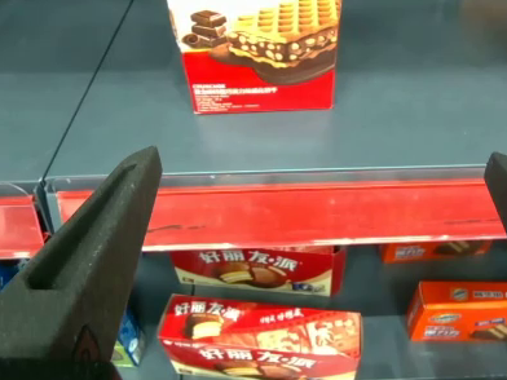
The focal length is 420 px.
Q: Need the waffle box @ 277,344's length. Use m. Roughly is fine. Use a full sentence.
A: The length of the waffle box @ 277,344 is about 0.22 metres.
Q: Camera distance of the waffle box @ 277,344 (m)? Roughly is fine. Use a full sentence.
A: The waffle box @ 277,344 lies at roughly 0.46 metres from the camera.
